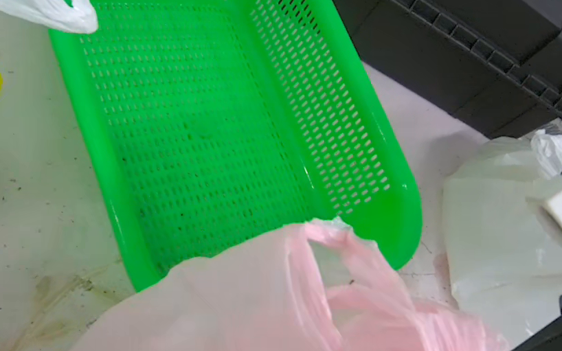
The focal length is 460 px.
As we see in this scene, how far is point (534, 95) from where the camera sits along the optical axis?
1.955ft

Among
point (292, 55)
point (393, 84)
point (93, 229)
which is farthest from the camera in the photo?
point (393, 84)

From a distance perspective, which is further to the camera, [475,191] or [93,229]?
[475,191]

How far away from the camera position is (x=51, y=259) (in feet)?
1.12

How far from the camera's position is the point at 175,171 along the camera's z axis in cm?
42.0

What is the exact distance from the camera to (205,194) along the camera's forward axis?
1.391 ft

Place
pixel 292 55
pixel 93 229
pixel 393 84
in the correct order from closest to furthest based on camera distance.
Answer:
1. pixel 93 229
2. pixel 292 55
3. pixel 393 84

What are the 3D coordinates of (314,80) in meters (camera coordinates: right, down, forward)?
(0.033, -0.087, 0.483)

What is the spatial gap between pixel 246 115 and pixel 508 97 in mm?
354

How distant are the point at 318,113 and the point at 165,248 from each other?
0.20 m

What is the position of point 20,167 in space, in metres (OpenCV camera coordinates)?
(-0.204, -0.004, 0.362)

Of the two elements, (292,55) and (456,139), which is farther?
(456,139)

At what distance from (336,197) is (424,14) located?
0.23 m

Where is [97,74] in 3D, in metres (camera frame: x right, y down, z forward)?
(-0.165, -0.082, 0.424)

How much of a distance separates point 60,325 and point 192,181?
0.16 metres

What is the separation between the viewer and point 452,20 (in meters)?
0.55

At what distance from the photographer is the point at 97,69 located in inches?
16.81

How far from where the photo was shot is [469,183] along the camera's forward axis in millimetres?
540

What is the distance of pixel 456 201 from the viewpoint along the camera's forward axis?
547 millimetres

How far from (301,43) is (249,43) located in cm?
6.9

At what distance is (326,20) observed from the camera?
0.47m

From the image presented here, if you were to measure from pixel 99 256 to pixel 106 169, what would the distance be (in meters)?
0.10
